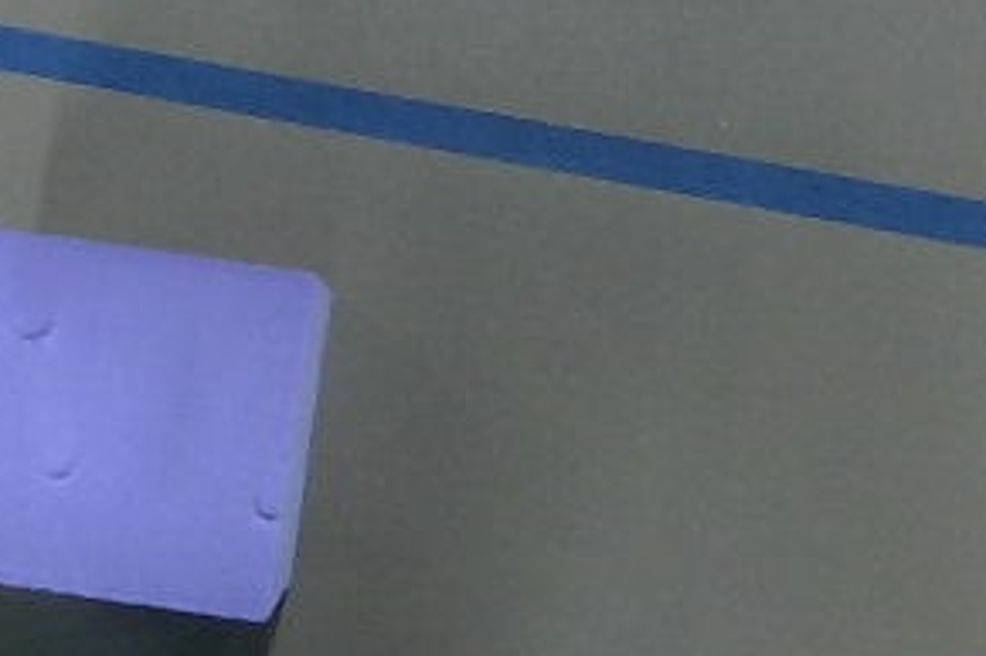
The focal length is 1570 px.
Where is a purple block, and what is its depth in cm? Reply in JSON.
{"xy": [127, 436], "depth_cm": 28.6}
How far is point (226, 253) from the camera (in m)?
0.350
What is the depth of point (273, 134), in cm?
35.3
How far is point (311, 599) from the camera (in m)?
0.342
